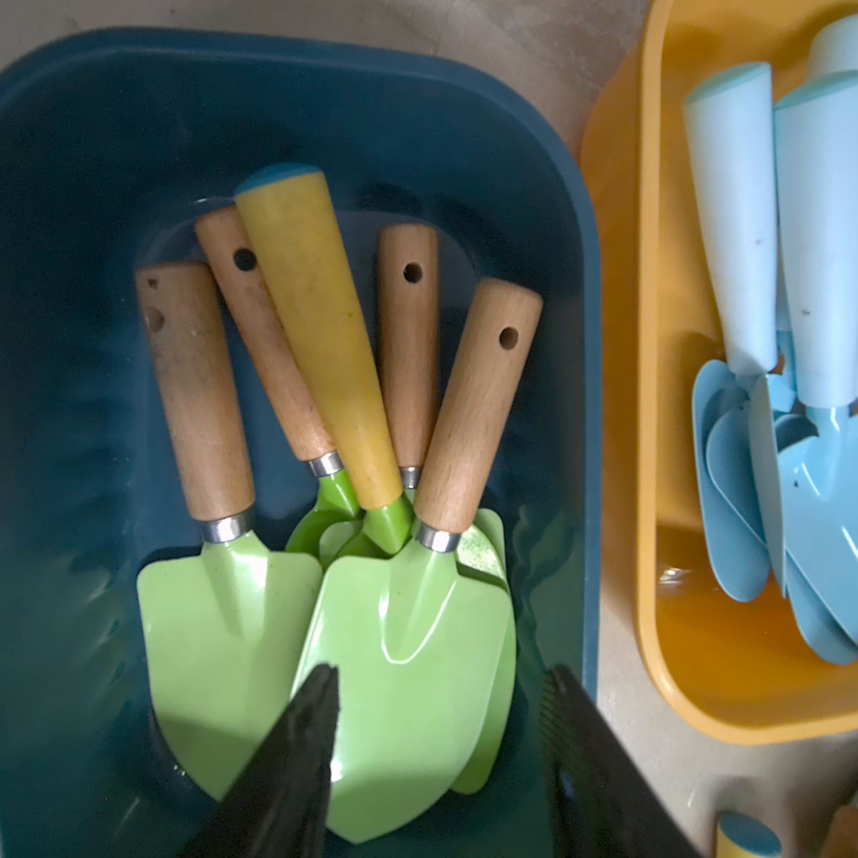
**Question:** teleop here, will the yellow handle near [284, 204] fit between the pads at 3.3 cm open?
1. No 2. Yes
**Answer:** 2

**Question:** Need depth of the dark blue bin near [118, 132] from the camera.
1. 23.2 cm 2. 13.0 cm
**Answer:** 2

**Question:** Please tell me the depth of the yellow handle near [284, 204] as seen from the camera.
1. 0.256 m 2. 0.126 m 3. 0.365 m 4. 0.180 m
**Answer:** 2

